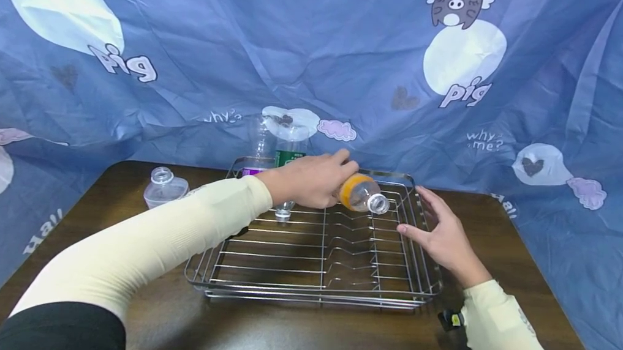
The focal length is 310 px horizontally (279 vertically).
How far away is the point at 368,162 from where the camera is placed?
0.722 meters

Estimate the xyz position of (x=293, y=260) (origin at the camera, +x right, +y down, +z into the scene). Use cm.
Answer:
(-3.3, 18.0, 60.1)

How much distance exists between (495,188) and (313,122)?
52.8 centimetres

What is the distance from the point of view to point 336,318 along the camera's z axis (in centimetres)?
54.3

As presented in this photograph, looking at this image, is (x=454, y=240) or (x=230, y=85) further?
(x=230, y=85)

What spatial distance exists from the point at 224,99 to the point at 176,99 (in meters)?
0.084

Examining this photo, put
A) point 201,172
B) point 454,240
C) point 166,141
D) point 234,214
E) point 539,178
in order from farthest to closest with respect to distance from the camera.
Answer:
point 201,172
point 166,141
point 539,178
point 454,240
point 234,214

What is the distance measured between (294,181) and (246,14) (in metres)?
0.260

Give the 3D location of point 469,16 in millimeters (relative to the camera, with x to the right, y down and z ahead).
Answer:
(247, -276, 453)

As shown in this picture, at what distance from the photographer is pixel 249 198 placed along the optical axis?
386 mm

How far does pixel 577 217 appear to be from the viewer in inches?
22.23

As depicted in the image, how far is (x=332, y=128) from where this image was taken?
0.669 metres

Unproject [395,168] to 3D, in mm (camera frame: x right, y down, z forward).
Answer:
(215, -19, 772)

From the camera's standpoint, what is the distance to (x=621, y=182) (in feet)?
1.573

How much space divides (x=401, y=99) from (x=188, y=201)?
421 millimetres

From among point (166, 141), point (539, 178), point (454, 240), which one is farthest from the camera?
point (166, 141)

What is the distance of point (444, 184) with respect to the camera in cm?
82.9

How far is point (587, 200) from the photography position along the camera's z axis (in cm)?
55.1

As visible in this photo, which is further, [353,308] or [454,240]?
[353,308]

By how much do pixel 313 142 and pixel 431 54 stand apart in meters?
0.316

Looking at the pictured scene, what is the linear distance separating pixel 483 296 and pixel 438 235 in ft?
0.341

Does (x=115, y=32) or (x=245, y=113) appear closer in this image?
(x=115, y=32)

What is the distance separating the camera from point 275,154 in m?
0.651
